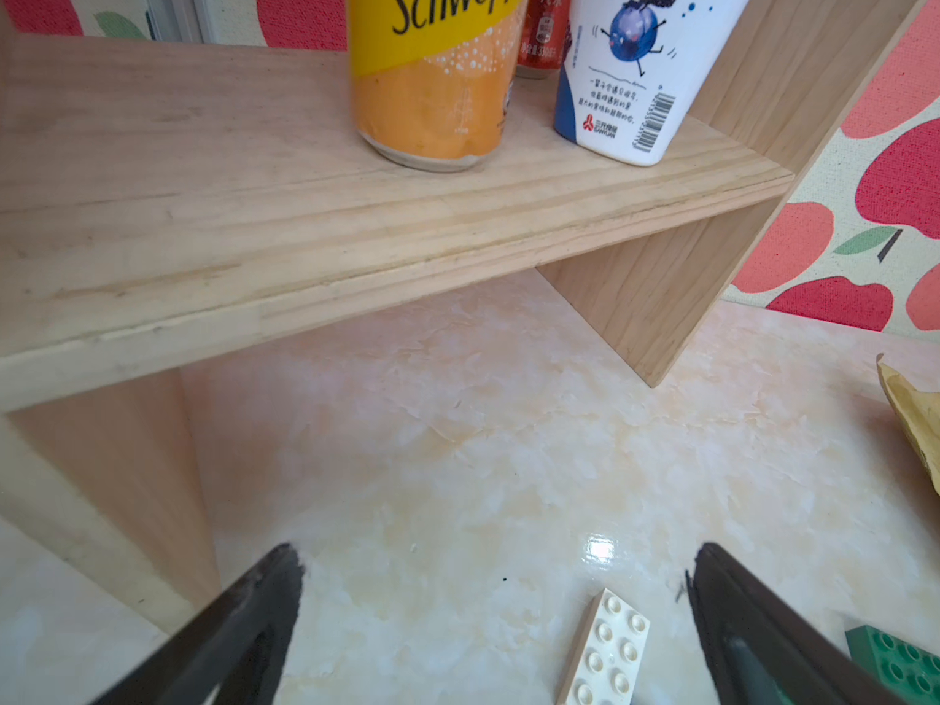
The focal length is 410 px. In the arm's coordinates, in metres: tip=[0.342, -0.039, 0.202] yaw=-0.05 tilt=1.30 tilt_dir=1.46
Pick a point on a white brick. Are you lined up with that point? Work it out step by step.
White brick: at (609, 650)
Where the gripper would land, going straight down: (428, 701)
Error right in the image ~ 0.100 m
Error up in the image ~ 0.020 m
Image right, in the arm's axes = (cos(yaw), sin(yaw)) = (cos(-0.05), sin(-0.05)) = (0.999, -0.050)
Image up, in the arm's axes = (-sin(yaw), cos(yaw)) = (0.050, 0.999)
Move = error right * image right + error up * image up = 0.100 * (0.999, -0.050) + 0.020 * (0.050, 0.999) = (0.101, 0.015) m
Target = tip + move = (0.342, -0.039) + (0.101, 0.015) = (0.443, -0.024) m
Length of the move = sqrt(0.101**2 + 0.015**2) = 0.102 m
Lined up (within 0.02 m)? 0.102 >= 0.02, so no
